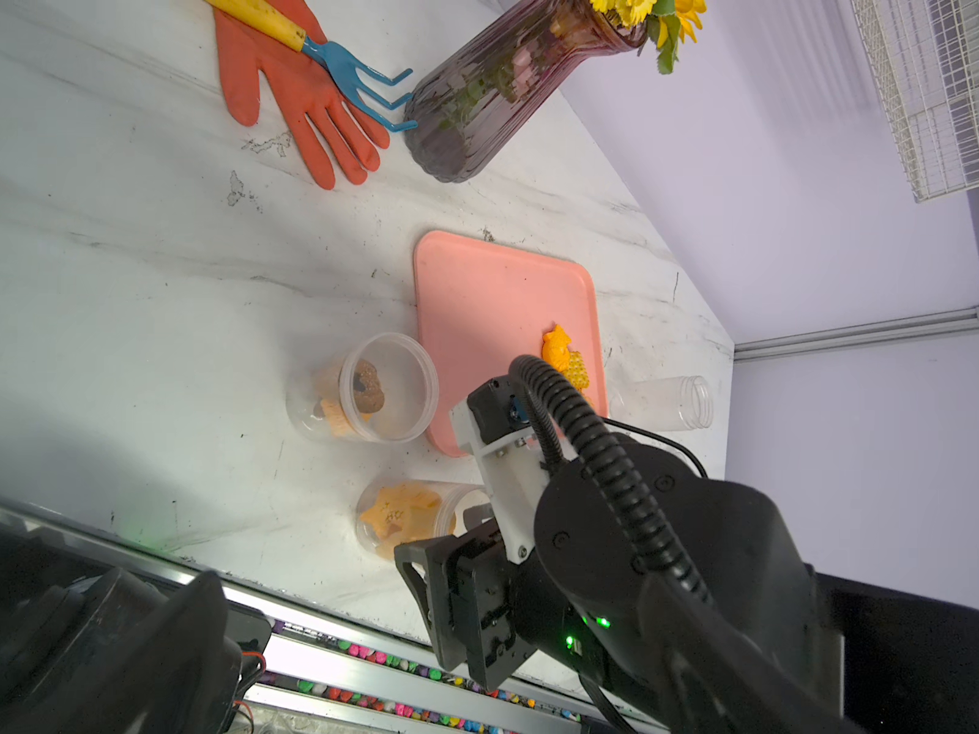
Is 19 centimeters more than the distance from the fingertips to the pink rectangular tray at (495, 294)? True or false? False.
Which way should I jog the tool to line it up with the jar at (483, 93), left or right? Right.
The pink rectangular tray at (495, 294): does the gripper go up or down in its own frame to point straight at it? Down.
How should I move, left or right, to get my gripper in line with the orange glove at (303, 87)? Left.
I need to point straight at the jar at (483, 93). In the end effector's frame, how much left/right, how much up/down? Right: 3.9 centimeters; up: 12.2 centimeters.
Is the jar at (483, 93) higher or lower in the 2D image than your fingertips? Higher.
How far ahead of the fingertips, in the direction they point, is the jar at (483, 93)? 36.2 centimeters.
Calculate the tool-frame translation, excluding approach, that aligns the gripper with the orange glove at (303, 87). Left: 11.6 centimeters; up: 12.5 centimeters.
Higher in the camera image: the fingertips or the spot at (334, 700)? The fingertips.
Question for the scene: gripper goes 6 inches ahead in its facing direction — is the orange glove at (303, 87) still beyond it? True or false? True.
